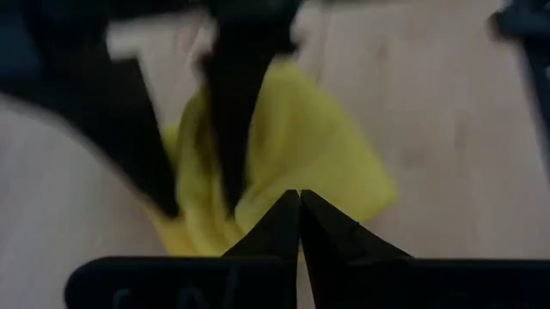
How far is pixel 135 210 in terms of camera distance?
0.479 feet

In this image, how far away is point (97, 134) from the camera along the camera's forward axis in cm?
9.9

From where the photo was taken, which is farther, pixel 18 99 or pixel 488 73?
pixel 488 73

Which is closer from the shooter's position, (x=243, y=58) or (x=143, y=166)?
(x=243, y=58)

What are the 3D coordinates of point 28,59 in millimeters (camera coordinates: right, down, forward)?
(-70, -28, 78)

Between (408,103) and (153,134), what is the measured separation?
15.9 cm

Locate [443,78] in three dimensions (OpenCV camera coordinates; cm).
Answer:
(11.8, -5.6, 19.7)

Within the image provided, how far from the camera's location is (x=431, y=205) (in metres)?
0.158

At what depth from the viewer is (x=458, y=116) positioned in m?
0.185

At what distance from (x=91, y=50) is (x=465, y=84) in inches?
8.76

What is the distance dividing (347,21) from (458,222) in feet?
0.530

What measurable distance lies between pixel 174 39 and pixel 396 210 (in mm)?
184

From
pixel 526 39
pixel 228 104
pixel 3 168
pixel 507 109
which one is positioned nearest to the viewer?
pixel 228 104

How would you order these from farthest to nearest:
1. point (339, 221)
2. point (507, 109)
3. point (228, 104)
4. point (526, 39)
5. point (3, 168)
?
point (526, 39) → point (507, 109) → point (3, 168) → point (228, 104) → point (339, 221)

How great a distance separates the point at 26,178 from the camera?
14.9 cm

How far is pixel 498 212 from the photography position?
0.159 meters

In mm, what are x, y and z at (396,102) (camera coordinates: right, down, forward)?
(80, -37, 186)

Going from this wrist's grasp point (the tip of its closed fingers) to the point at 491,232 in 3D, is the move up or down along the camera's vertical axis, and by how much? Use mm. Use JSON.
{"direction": "down", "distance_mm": 23}

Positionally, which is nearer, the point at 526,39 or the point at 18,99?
the point at 18,99

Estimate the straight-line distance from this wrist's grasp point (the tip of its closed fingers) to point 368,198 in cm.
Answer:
2.6

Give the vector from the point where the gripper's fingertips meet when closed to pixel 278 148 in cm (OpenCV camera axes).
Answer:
(-1.0, -2.3, 0.1)

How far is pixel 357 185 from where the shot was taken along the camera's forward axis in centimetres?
11.0

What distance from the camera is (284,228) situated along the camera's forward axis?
0.235 ft

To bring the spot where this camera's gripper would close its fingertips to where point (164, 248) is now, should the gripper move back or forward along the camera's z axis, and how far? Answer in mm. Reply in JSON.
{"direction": "forward", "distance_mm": 30}

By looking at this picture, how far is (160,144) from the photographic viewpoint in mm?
120

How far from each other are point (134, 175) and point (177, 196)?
20 millimetres

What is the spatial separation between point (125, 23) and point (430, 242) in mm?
172
